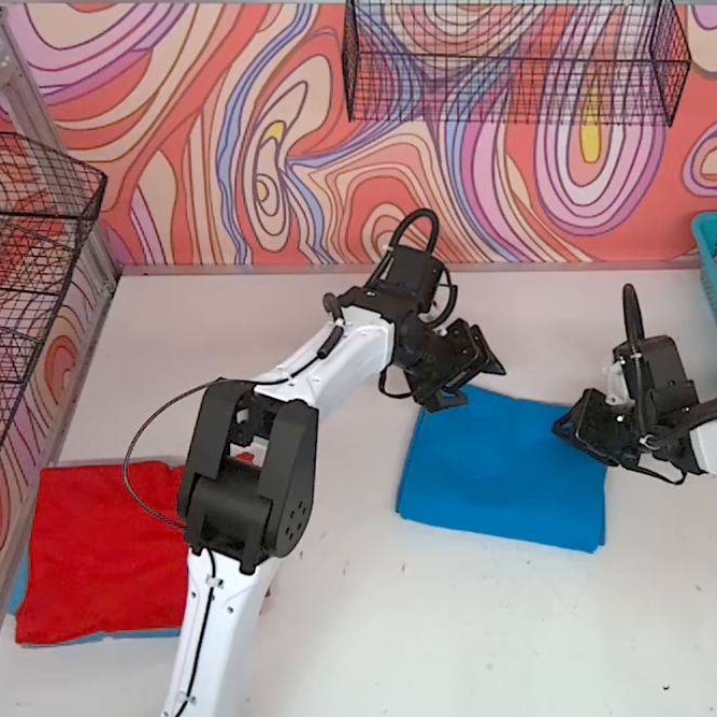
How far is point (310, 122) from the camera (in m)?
1.086
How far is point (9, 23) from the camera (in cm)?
96.1
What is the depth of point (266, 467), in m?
0.607
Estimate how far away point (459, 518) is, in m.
0.943
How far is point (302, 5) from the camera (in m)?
0.977
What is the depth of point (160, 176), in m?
1.148
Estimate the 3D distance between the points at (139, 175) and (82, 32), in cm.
22.0
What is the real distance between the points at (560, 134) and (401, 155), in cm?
22.8
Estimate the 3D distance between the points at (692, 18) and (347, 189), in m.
0.529
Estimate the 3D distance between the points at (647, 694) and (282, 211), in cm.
82.7
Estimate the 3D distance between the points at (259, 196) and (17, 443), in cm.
47.4
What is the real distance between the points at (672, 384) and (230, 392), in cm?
45.5
